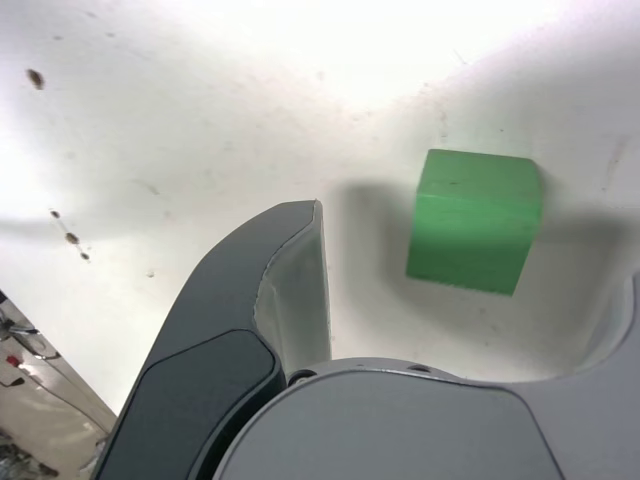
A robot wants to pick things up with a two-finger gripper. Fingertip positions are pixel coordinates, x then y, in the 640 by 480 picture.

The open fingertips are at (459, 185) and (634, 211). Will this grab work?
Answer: No

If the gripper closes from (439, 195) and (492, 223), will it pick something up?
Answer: No

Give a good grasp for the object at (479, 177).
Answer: [[394, 196], [549, 219]]

